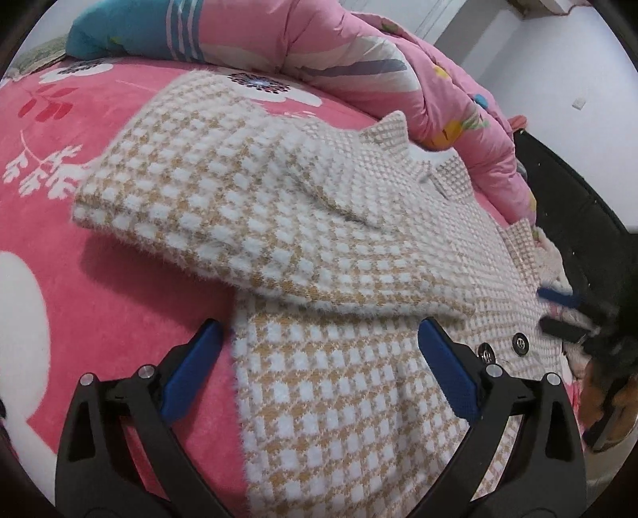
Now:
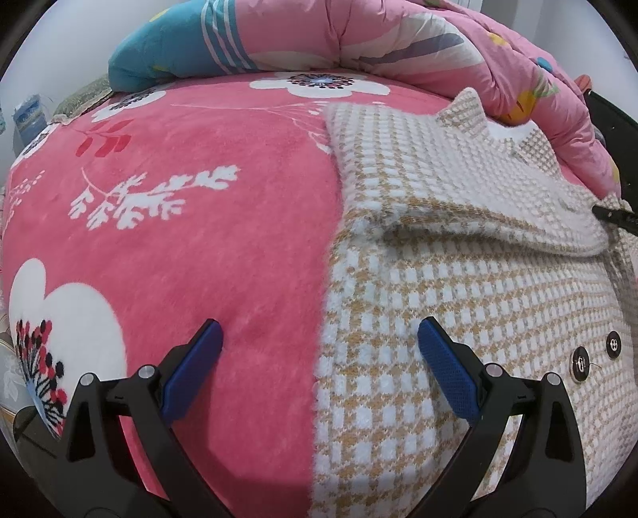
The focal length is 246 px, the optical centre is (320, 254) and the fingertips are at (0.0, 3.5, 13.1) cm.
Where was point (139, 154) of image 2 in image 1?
[77, 125]
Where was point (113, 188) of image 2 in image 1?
[48, 156]
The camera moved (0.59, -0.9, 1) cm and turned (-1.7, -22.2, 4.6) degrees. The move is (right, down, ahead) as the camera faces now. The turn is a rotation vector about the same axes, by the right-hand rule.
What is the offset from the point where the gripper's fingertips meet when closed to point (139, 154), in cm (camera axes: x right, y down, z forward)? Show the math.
Match in image 1: (77, 125)
Lens distortion: too large to triangulate
Depth by eye ≈ 19.6 cm
Right of the camera ≈ -19.6 cm
Down from the camera ≈ -10.8 cm
From the fingertips = (right, down, depth) − fingertips = (-19.6, -10.8, 19.6) − (0.0, 3.5, 13.1) = (-19.6, -14.3, 6.5) cm
Between the fingers? no
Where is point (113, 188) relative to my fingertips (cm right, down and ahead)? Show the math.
Match in image 1: (48, 156)
Lens distortion: too large to triangulate
Depth by eye ≈ 15.9 cm
Right of the camera ≈ -18.9 cm
Down from the camera ≈ -6.0 cm
From the fingertips = (right, down, depth) − fingertips = (-18.9, -6.0, 15.9) − (0.0, 3.5, 13.1) = (-18.9, -9.5, 2.8) cm
Between the fingers? no
